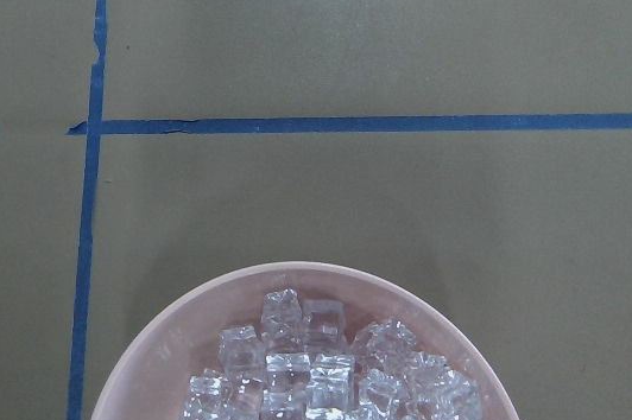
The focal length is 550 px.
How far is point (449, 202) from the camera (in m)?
0.353
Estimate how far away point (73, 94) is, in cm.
38.9
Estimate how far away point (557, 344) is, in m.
0.334
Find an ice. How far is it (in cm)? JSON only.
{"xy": [289, 369], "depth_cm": 30.4}
